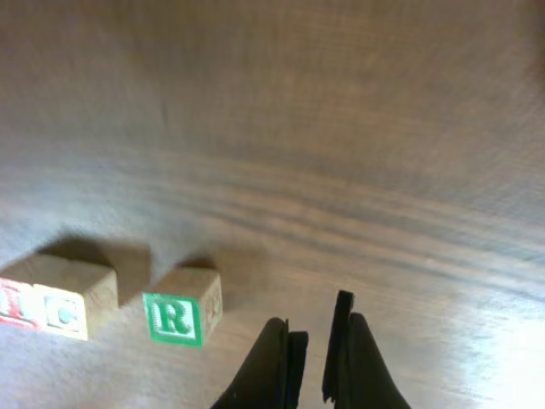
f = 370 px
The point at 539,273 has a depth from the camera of 6.8 inches.
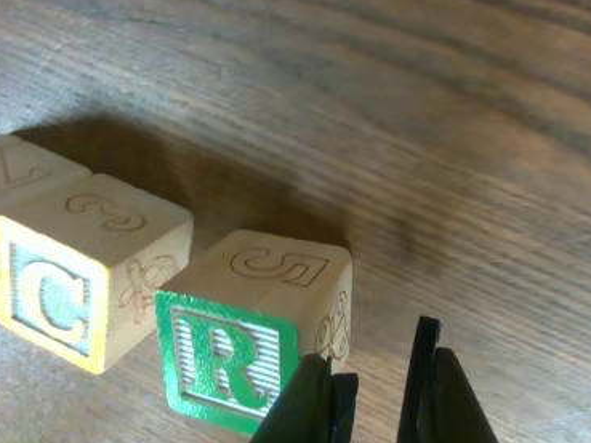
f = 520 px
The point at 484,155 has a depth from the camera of 3.8 inches.
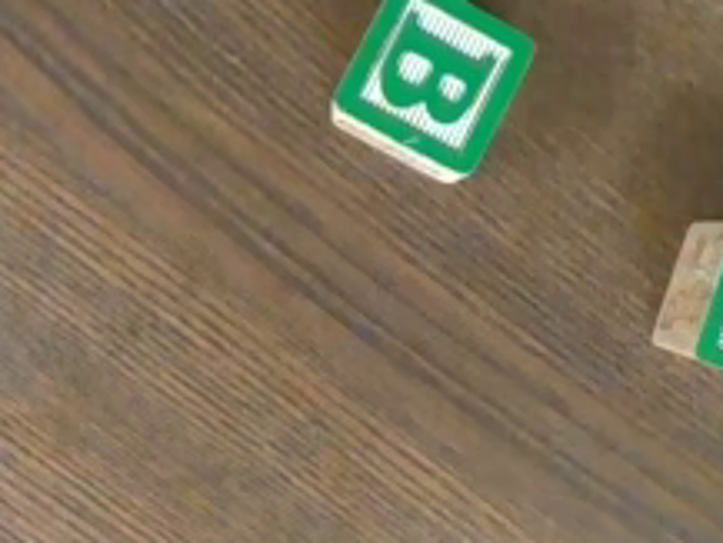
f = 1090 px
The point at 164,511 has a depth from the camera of 9.4 inches.
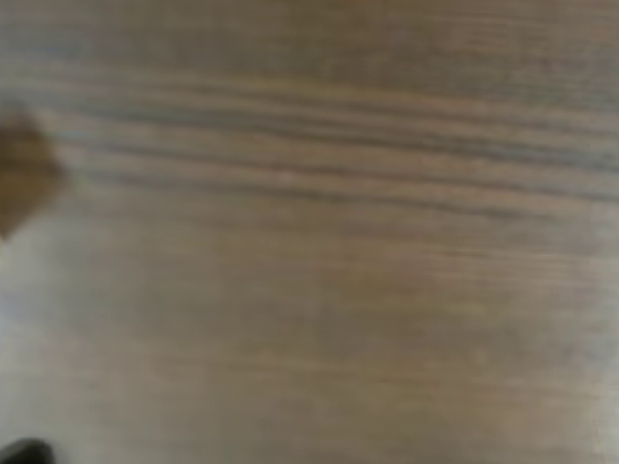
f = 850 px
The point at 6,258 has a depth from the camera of 11.6 inches.
